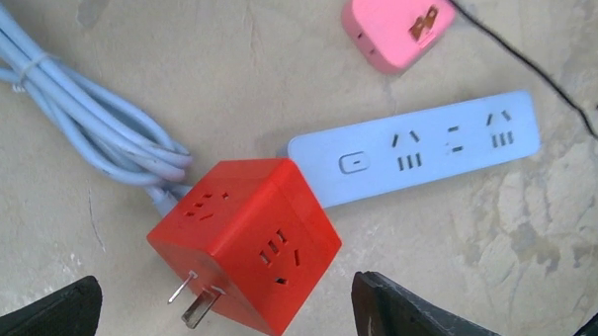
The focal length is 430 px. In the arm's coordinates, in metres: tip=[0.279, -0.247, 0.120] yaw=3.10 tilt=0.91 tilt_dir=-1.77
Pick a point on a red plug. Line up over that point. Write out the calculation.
Red plug: at (244, 239)
Spot straight below the gripper: (224, 273)
Error right in the image ≈ 0.008 m
Error up in the image ≈ 0.013 m
Image right, in the arm's axes = (cos(yaw), sin(yaw)) = (cos(3.10), sin(3.10)) = (-0.999, 0.042)
Image up, in the arm's axes = (-sin(yaw), cos(yaw)) = (-0.042, -0.999)
Move = error right × image right + error up × image up = 0.008 × (-0.999, 0.042) + 0.013 × (-0.042, -0.999) = (-0.009, -0.013) m
Goal = tip + move = (0.279, -0.247) + (-0.009, -0.013) = (0.270, -0.260) m
Length of the move = √((-0.009)² + (-0.013)²) = 0.016 m
Already lined up (within 0.02 m)? 0.016 < 0.02, so yes
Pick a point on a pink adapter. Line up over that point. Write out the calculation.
Pink adapter: at (398, 13)
Spot straight below the gripper: (224, 273)
Error right in the image ≈ 0.117 m
Error up in the image ≈ 0.155 m
Image right, in the arm's axes = (cos(yaw), sin(yaw)) = (cos(3.10), sin(3.10)) = (-0.999, 0.042)
Image up, in the arm's axes = (-sin(yaw), cos(yaw)) = (-0.042, -0.999)
Move = error right × image right + error up × image up = 0.117 × (-0.999, 0.042) + 0.155 × (-0.042, -0.999) = (-0.123, -0.150) m
Goal = tip + move = (0.279, -0.247) + (-0.123, -0.150) = (0.156, -0.397) m
Length of the move = √((-0.123)² + (-0.150)²) = 0.194 m
Already lined up (within 0.02 m)? 0.194 ≥ 0.02, so no
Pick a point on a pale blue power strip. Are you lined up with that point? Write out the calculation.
Pale blue power strip: at (364, 160)
Spot straight below the gripper: (224, 273)
Error right in the image ≈ 0.088 m
Error up in the image ≈ 0.059 m
Image right, in the arm's axes = (cos(yaw), sin(yaw)) = (cos(3.10), sin(3.10)) = (-0.999, 0.042)
Image up, in the arm's axes = (-sin(yaw), cos(yaw)) = (-0.042, -0.999)
Move = error right × image right + error up × image up = 0.088 × (-0.999, 0.042) + 0.059 × (-0.042, -0.999) = (-0.090, -0.055) m
Goal = tip + move = (0.279, -0.247) + (-0.090, -0.055) = (0.189, -0.302) m
Length of the move = √((-0.090)² + (-0.055)²) = 0.105 m
Lined up (within 0.02 m)? 0.105 ≥ 0.02, so no
